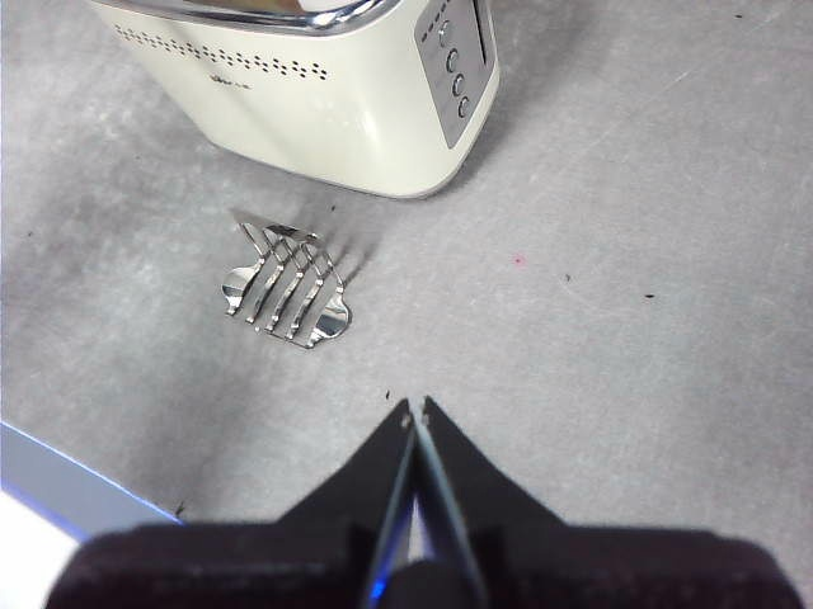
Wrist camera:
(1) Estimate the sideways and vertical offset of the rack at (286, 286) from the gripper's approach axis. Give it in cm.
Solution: Left 10.1 centimetres / down 7.6 centimetres.
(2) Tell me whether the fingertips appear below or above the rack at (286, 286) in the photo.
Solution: Below.
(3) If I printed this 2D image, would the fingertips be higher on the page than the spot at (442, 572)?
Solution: Yes.
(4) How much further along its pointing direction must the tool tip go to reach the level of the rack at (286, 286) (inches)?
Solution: Approx. 12.4 inches.
